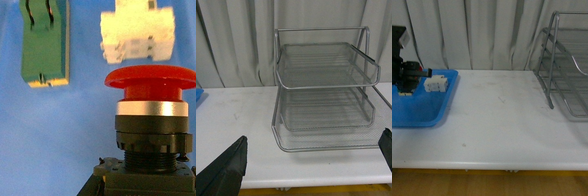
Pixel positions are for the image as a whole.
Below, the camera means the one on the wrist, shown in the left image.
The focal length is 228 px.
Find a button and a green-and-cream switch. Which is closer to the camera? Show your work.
Button: pixel (153, 120), depth ≈ 7.8 cm
Green-and-cream switch: pixel (43, 34), depth ≈ 24.0 cm
Comparison: 7.8 < 24.0
Closer: button
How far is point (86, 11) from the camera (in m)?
0.289
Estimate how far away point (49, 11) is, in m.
0.244
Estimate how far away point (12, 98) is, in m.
0.252
